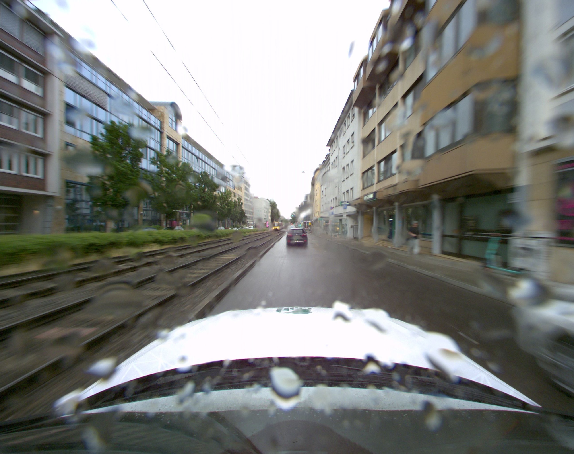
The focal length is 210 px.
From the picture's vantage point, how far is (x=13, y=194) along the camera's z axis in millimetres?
17072

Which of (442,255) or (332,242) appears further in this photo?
(332,242)

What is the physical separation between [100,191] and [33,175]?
3.98 m

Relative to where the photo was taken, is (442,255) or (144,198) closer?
(442,255)

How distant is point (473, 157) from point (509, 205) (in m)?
1.87

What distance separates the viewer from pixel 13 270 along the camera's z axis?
6.25 m

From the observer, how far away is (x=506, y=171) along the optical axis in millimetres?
6245

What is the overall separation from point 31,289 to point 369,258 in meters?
11.0

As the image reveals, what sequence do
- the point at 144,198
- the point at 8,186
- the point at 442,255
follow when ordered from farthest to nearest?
the point at 144,198 → the point at 8,186 → the point at 442,255

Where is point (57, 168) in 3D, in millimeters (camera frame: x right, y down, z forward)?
(-19215, -4640, 17707)

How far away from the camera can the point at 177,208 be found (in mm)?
28392

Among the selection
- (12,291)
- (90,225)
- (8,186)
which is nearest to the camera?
(12,291)

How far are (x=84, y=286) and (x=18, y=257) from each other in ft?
11.1

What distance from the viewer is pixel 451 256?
346 inches

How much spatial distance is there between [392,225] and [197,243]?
1544cm

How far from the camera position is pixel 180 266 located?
7.93 meters

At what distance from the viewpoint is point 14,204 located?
1746 cm

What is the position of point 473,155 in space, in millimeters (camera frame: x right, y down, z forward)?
(5509, -2091, 6499)

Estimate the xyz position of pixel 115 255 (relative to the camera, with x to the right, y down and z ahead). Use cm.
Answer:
(-817, 135, 1002)

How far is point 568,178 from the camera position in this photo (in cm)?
496

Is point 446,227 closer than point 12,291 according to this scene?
No

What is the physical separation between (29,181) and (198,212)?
75.1ft

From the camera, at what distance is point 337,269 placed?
7628mm
